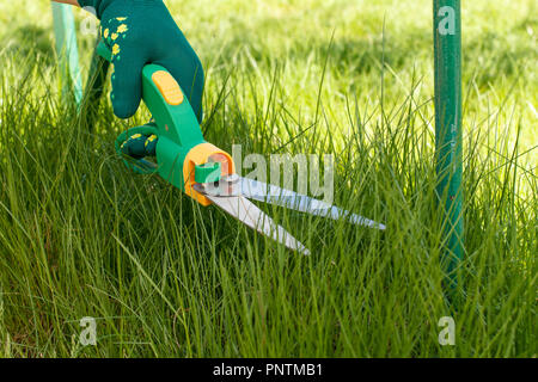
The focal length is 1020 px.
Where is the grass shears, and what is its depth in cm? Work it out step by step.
Position in the image: (207, 161)
Edges: (97, 49), (384, 228)
Apparent size = sqrt((384 - 97)**2 + (228 - 49)**2) = 338 px
Actual size ~ 30.6 cm
Depth = focal length * actual size / apparent size = 1020 * 30.6 / 338 = 92.3 cm
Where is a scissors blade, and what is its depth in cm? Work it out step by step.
Position in the image: (300, 202)
Edges: (240, 185), (385, 227)
Apparent size = sqrt((385 - 240)**2 + (227 - 185)**2) = 151 px
Actual size ~ 13.7 cm
Depth = focal length * actual size / apparent size = 1020 * 13.7 / 151 = 92.5 cm
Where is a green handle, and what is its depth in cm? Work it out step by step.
Position in the image: (166, 122)
Edges: (102, 42), (184, 190)
Apparent size = sqrt((184 - 102)**2 + (190 - 42)**2) = 169 px
Actual size ~ 15.4 cm
Depth = focal length * actual size / apparent size = 1020 * 15.4 / 169 = 92.9 cm
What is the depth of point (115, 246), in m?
0.95
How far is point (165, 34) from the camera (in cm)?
94.6
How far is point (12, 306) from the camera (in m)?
0.94
